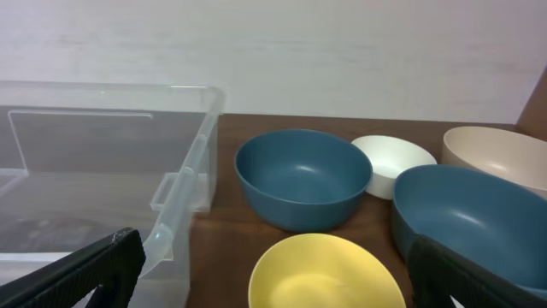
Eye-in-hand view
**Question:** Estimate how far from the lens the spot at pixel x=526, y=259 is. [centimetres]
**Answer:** 28.0 centimetres.

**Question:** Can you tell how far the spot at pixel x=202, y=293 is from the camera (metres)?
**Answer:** 0.254 metres.

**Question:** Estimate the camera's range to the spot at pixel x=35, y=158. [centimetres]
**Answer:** 38.4 centimetres.

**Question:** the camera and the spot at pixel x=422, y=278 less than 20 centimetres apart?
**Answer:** Yep.

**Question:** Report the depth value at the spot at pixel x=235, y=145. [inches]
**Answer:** 19.1 inches.

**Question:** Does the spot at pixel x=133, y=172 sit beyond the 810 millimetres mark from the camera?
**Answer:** Nope.

